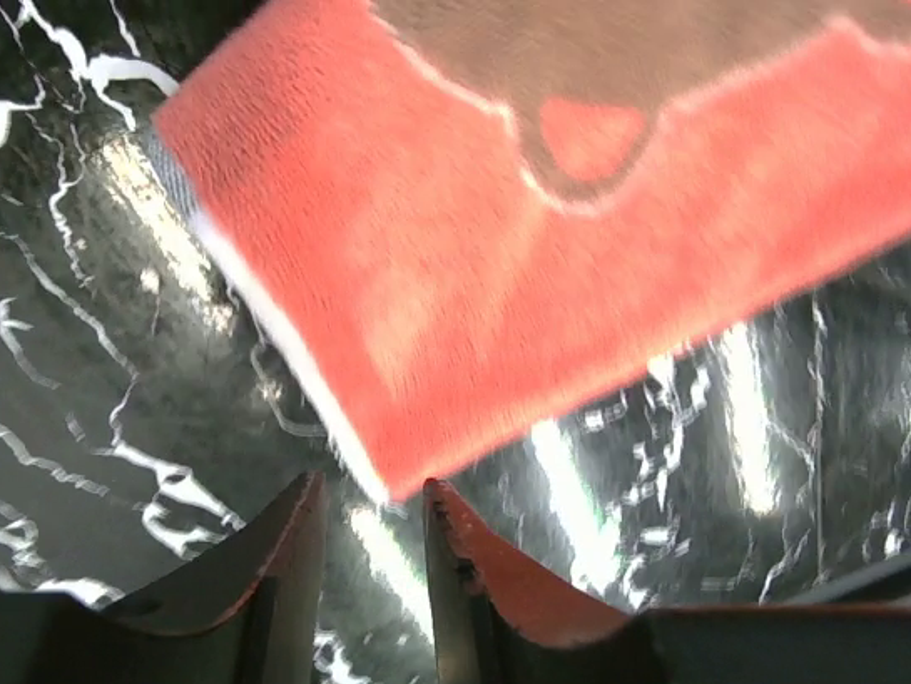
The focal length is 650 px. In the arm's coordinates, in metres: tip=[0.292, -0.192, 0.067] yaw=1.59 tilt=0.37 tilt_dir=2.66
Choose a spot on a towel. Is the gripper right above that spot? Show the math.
Towel: at (473, 208)
Where the gripper would land: (357, 434)
Offset right in the picture ≈ 0.028 m
Offset up in the picture ≈ 0.055 m
Picture right, in the arm's axes = (cos(yaw), sin(yaw)) = (cos(1.59), sin(1.59)) = (-0.019, 1.000)
Picture up, in the arm's axes = (-sin(yaw), cos(yaw)) = (-1.000, -0.019)
Move = offset right × picture right + offset up × picture up = 0.028 × (-0.019, 1.000) + 0.055 × (-1.000, -0.019) = (-0.056, 0.027) m
Goal = tip + move = (0.292, -0.192) + (-0.056, 0.027) = (0.236, -0.165) m
Distance to move = √((-0.056)² + 0.027²) = 0.062 m
Lined up (within 0.02 m)? 0.062 ≥ 0.02, so no
